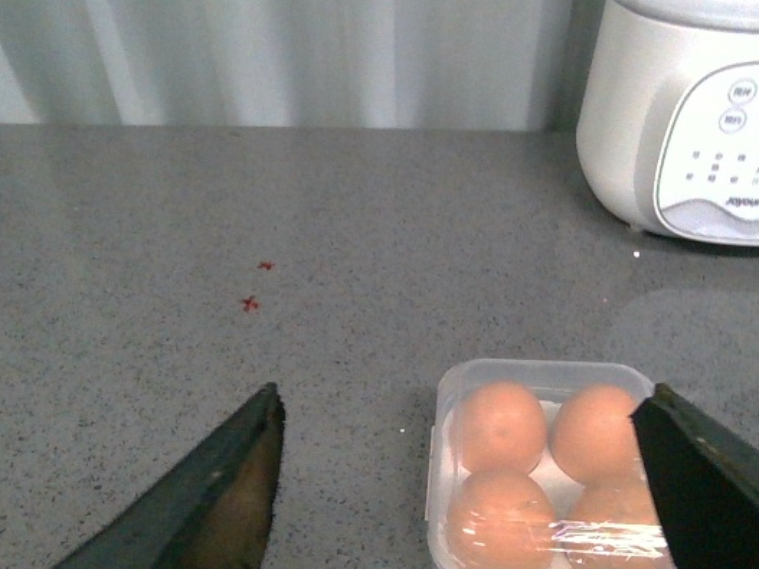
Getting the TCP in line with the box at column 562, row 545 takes 5 cm to the right and 11 cm down.
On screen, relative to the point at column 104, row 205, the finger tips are lower.
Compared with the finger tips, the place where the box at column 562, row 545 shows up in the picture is lower.
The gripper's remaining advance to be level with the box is 5 cm.
